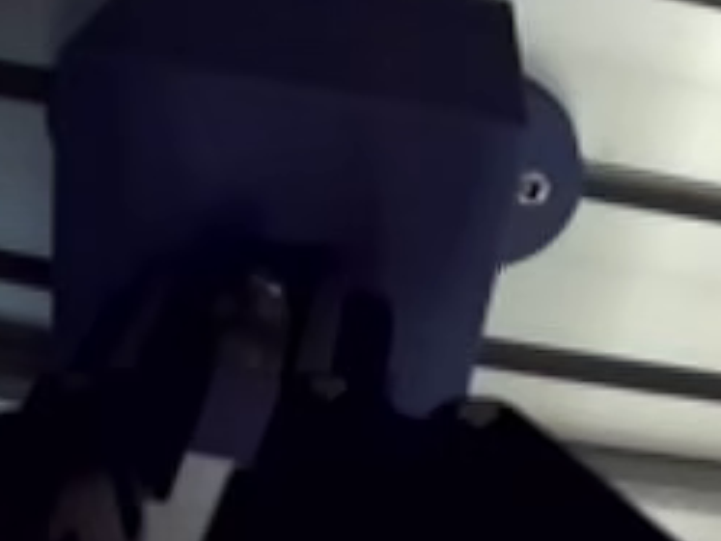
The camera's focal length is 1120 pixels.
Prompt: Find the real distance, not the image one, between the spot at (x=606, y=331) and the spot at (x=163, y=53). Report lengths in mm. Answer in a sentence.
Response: The distance from the spot at (x=606, y=331) to the spot at (x=163, y=53) is 138 mm.

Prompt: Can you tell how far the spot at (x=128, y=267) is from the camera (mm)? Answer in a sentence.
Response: In this image, the depth of the spot at (x=128, y=267) is roughly 180 mm.

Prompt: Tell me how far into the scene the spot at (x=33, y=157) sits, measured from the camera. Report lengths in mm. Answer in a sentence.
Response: From the lens, the spot at (x=33, y=157) is about 252 mm away.

